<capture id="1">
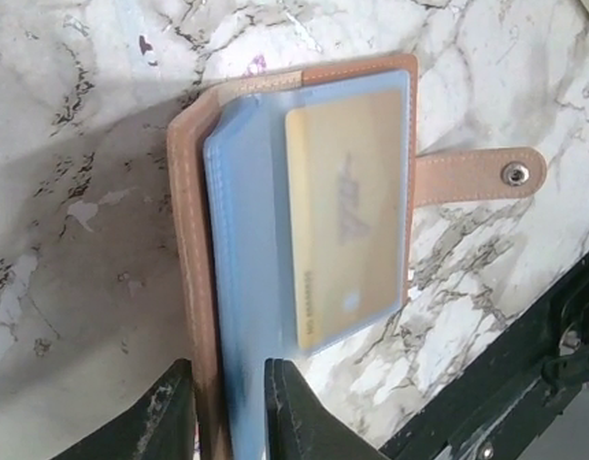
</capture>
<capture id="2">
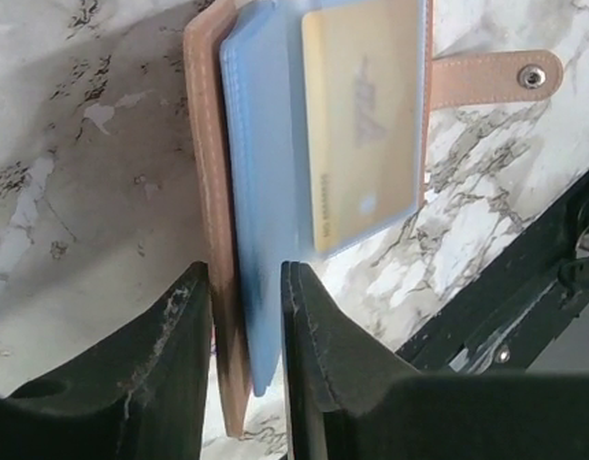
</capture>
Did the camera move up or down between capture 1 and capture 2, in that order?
down

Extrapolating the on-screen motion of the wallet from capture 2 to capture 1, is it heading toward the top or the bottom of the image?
the bottom

